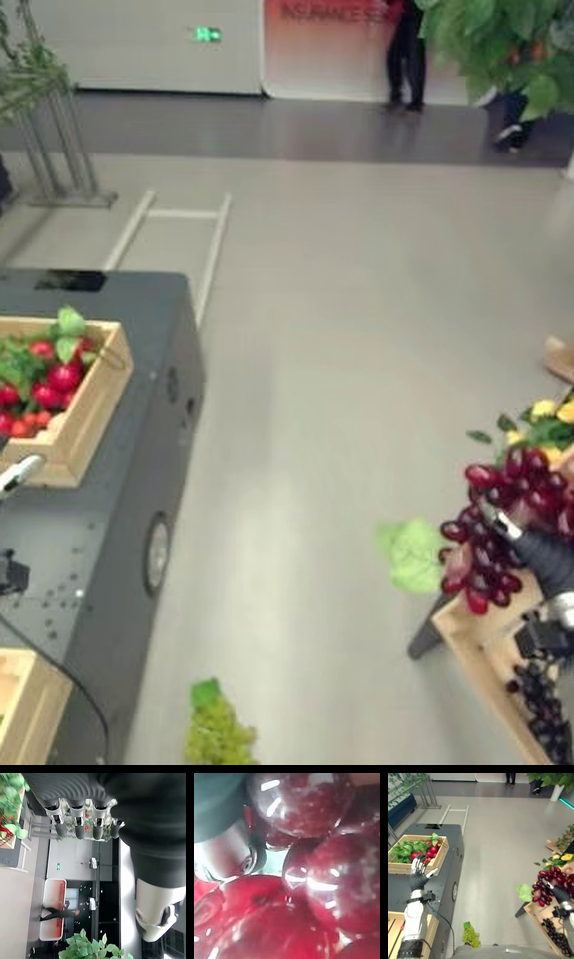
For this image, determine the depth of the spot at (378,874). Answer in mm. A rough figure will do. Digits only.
60
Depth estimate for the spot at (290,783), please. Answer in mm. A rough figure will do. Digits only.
60
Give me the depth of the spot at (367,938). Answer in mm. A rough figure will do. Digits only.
62
